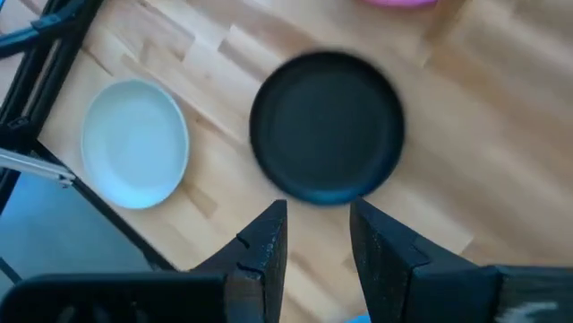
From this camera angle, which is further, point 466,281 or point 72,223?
point 72,223

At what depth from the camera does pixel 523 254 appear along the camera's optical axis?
1.116 feet

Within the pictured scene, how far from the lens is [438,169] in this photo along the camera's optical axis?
14.07 inches

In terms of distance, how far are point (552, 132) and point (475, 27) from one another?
148mm

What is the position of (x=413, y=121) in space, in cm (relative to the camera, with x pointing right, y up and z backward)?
(15.1, 5.1, -36.1)

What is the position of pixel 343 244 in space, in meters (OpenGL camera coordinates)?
(0.069, -0.112, -0.394)

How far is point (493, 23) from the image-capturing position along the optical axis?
1.087 feet

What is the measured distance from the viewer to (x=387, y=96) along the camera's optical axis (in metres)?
0.35

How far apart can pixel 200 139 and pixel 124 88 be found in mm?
145

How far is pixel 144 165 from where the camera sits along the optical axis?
1.512 feet

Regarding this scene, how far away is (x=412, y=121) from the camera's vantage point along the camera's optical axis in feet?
1.19

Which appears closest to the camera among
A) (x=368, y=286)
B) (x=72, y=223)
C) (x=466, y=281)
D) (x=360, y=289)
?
(x=466, y=281)

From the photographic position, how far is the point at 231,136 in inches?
16.69

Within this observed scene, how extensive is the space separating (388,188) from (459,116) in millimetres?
122

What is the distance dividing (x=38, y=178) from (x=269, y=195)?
448 mm

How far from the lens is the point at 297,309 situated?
417mm

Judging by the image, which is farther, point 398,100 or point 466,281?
point 398,100

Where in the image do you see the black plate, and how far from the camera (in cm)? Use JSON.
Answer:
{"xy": [327, 126], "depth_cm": 38.1}
